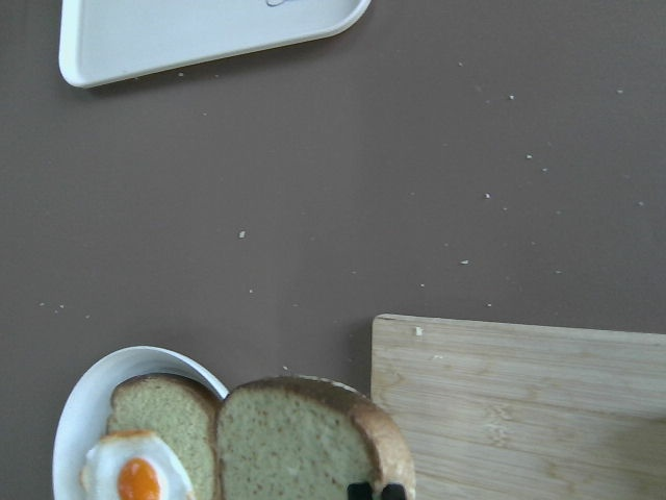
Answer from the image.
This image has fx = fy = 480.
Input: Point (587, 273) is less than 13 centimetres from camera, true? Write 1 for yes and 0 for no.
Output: 0
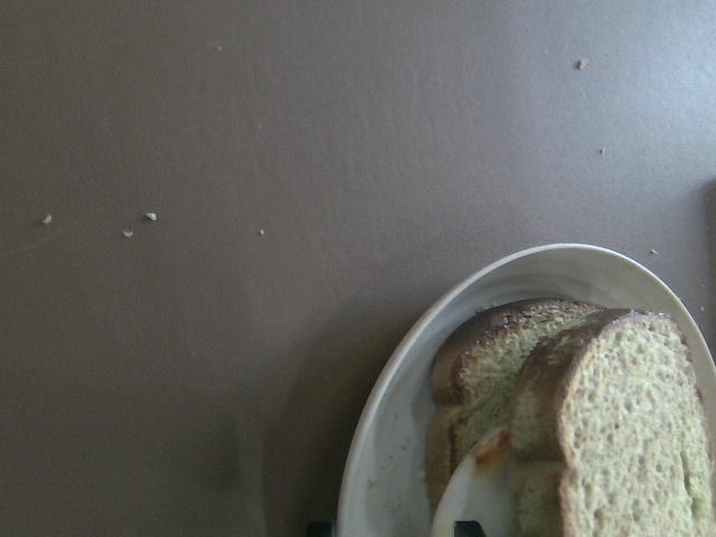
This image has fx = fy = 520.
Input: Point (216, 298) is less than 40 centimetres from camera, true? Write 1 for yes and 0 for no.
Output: 1
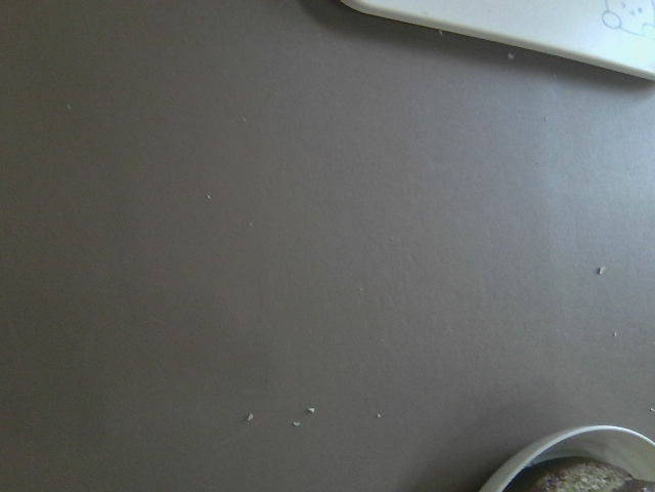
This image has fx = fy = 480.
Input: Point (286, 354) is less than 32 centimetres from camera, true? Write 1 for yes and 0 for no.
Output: 1
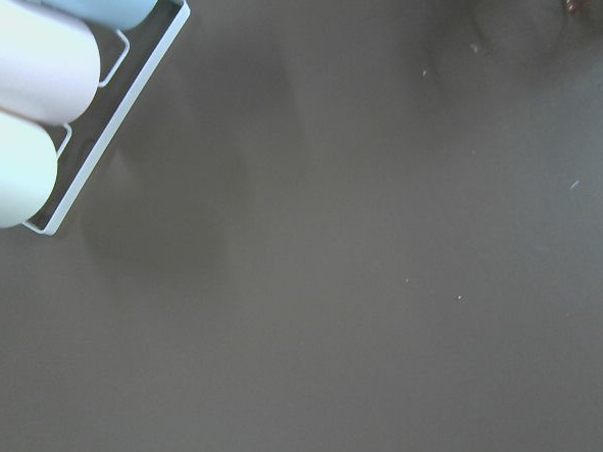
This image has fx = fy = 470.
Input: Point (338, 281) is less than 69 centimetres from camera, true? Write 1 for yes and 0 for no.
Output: 1
